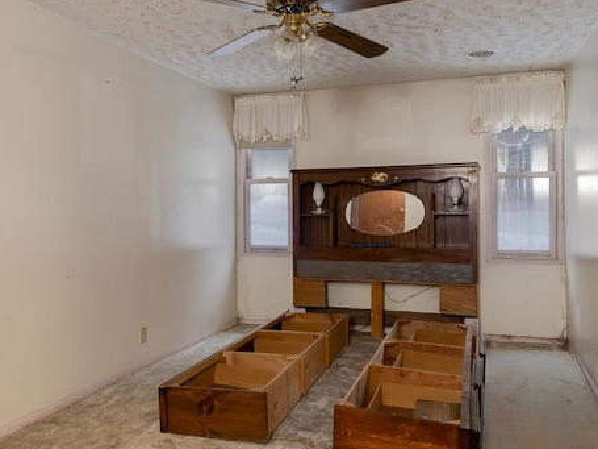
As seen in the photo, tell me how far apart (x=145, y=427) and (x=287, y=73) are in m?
3.10

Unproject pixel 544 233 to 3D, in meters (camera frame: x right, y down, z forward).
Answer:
(2.18, 0.08, 4.72)

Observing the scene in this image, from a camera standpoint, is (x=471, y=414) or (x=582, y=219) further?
(x=582, y=219)

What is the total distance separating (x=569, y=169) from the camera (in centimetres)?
439

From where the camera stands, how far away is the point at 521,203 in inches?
188

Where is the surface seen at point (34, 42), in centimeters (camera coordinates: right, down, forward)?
(-152, -104, 300)

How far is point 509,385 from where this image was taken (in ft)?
11.6

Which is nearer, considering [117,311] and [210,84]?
[117,311]

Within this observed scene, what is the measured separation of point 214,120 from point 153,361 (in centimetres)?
234

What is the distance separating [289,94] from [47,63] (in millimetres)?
2630

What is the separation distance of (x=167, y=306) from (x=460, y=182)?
2746mm

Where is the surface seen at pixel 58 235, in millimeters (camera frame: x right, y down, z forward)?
(-1455, 64, 3141)

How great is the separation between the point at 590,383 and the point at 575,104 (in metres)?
2.10

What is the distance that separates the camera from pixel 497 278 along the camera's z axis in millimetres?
4818

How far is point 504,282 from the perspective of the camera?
4803mm

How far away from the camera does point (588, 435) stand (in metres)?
2.73

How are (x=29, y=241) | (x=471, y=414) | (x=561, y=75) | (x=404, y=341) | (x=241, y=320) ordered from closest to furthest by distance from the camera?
(x=471, y=414) → (x=29, y=241) → (x=404, y=341) → (x=561, y=75) → (x=241, y=320)

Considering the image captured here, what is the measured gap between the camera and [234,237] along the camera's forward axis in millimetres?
5495

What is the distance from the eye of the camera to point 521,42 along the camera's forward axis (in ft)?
12.7

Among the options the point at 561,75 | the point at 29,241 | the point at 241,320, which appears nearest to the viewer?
the point at 29,241

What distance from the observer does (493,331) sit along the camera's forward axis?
4.84 metres

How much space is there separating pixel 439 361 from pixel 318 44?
2081 millimetres
